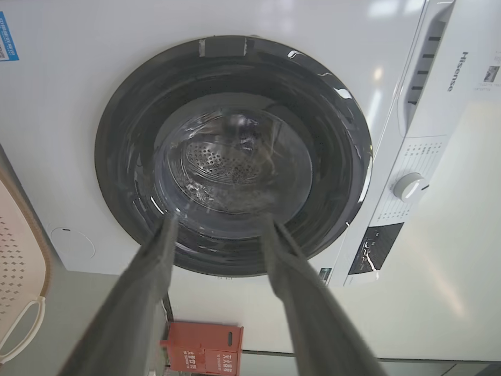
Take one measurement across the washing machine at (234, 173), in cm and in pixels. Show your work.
Actual span: about 78.8 cm
Edges: (16, 173), (431, 173)
Span in the image = 431 - 16 = 415 px
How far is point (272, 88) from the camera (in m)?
0.370
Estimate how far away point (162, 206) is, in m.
0.526
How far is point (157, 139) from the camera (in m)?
0.441
